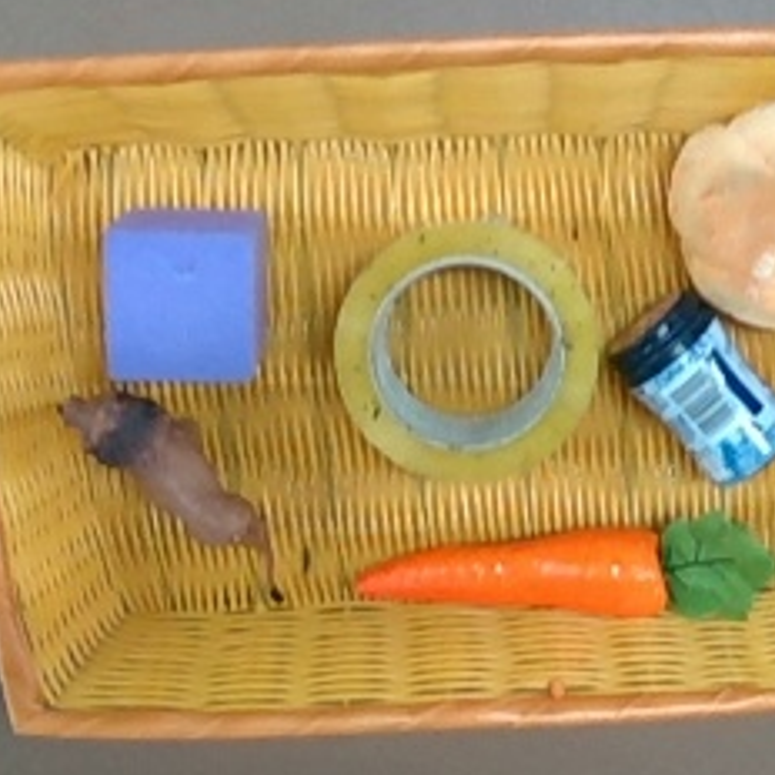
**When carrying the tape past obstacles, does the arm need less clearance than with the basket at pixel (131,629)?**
Yes.

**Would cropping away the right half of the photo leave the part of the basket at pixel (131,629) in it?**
Yes.

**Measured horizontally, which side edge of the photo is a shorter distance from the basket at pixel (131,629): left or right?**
Left.

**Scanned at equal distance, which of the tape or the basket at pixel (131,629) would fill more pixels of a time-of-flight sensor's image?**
The basket.

